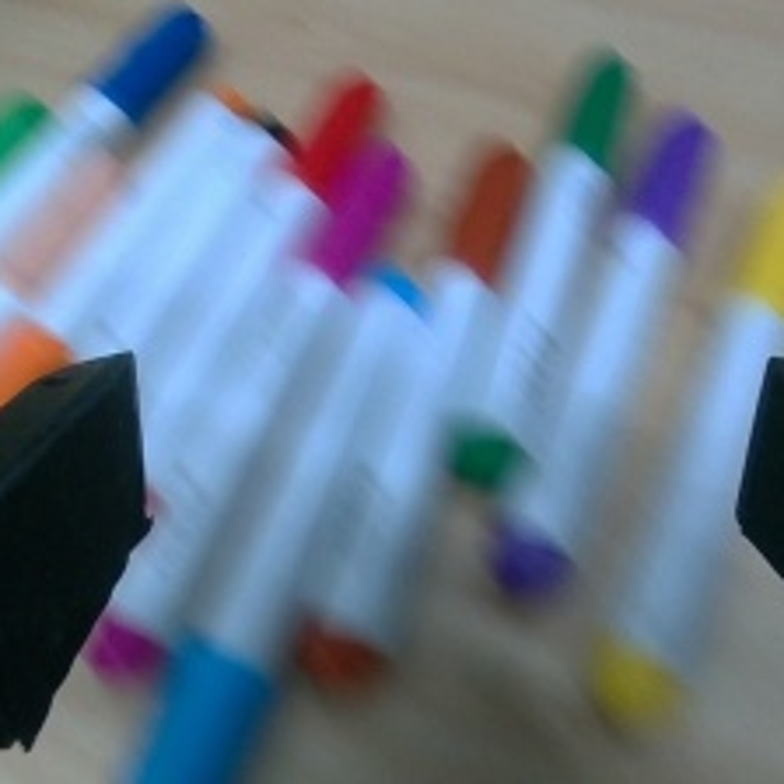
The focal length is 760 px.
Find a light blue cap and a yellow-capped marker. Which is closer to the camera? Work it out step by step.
Light blue cap: at (204, 715), depth ~ 12.3 cm
Yellow-capped marker: at (722, 453), depth ~ 15.0 cm
Depths: 12.3 < 15.0
Closer to the camera: light blue cap
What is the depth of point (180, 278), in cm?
17.2
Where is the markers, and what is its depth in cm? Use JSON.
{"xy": [362, 365], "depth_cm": 16.0}
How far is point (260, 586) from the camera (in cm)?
13.4
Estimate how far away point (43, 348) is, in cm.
16.0
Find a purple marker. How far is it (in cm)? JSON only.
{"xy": [603, 365], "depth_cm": 16.1}
